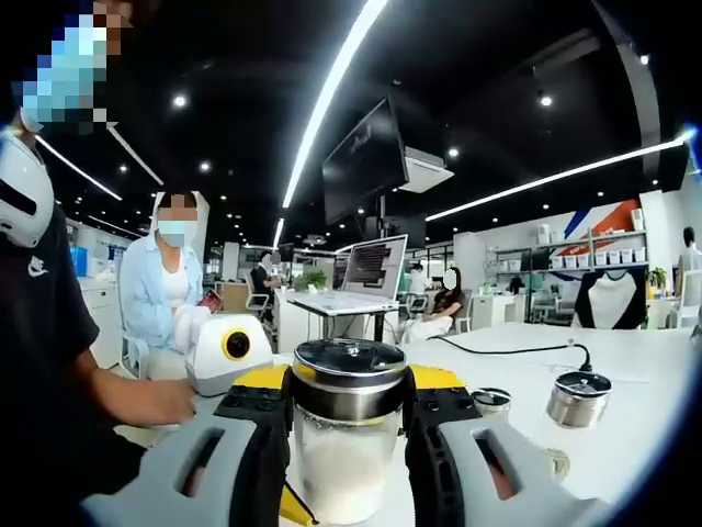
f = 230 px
Which one is closer up, the seasoning bottle at [350, 445] or the surface at [412, 176]?
The seasoning bottle at [350, 445]
Can you tell how far the surface at [295, 91] is from the camera?
Around 2.06 m
The seasoning bottle at [350, 445] to the surface at [295, 91], how far?
Around 2.90 m
Between the surface at [214, 93] and the surface at [343, 313], which is further from where the shot was taken?
The surface at [214, 93]
In three-dimensional space, how far apart are the surface at [214, 93] and the surface at [412, 176]?
Around 2.95 m
Work out how much farther the surface at [286, 175] lies from the camera than the surface at [318, 377] does.
Around 3.98 m
So how far away from us is the surface at [406, 96] in this picture?
Around 2.08 m
